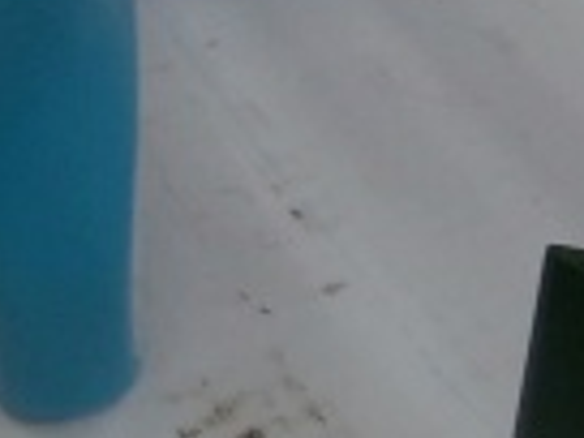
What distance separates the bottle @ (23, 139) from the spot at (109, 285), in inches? 2.1
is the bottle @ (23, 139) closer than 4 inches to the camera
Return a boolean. false
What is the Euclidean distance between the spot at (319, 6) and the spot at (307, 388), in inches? 7.3
